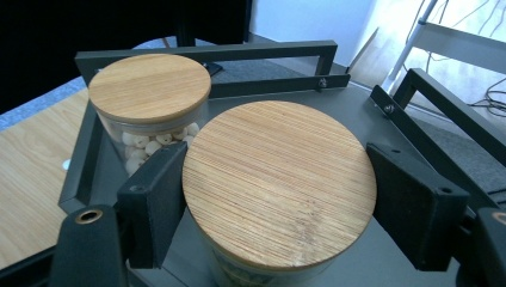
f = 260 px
### To reach the round bamboo lid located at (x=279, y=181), does the jar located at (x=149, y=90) need to go left or right, judging by the image?
Right

### Is the round bamboo lid slimmer than 4.5cm?
No

### How does the round bamboo lid compare with the jar in distance from the camera? Answer farther or closer.
Closer

